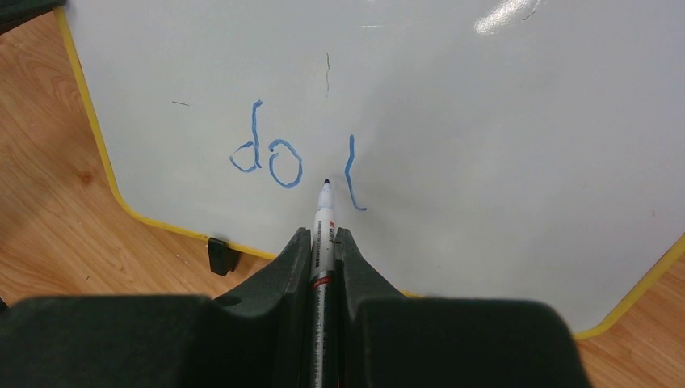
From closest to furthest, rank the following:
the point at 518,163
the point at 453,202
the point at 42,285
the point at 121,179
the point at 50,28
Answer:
the point at 518,163
the point at 453,202
the point at 121,179
the point at 42,285
the point at 50,28

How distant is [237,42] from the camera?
17.2cm

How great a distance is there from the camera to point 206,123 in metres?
0.203

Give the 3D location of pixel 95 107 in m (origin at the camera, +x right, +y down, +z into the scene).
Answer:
(-0.152, -0.052, 0.214)

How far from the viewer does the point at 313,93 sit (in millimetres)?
177

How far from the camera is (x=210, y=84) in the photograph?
0.189 meters

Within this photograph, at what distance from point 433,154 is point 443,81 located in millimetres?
37

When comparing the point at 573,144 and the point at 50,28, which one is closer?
the point at 573,144

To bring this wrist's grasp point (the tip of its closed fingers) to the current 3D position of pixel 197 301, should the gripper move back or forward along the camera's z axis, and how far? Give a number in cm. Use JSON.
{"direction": "back", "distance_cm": 11.1}

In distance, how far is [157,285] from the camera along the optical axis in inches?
11.17

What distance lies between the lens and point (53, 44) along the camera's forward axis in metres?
0.385

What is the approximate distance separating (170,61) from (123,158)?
3.30 inches

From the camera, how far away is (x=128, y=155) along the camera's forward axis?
0.752 feet

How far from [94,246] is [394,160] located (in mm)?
275

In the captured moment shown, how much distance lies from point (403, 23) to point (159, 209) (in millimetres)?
207

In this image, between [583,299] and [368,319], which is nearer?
[368,319]

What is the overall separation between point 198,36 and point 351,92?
0.275 ft

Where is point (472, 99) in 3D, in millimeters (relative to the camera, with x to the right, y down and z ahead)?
(61, -43, 158)

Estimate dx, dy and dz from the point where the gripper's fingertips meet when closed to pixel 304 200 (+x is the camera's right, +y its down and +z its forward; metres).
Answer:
(-0.016, -0.014, 0.068)

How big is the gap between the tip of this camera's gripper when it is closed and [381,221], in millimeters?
69

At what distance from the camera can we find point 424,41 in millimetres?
151

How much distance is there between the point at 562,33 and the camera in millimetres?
136

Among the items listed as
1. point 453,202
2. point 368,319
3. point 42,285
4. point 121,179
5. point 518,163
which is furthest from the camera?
point 42,285

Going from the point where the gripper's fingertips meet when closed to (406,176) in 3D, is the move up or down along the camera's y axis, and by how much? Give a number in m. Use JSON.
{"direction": "up", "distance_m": 0.028}

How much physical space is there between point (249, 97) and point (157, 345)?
171 millimetres

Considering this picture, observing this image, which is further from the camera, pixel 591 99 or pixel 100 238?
pixel 100 238

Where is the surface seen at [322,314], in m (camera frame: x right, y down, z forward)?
(-0.005, 0.034, 0.098)
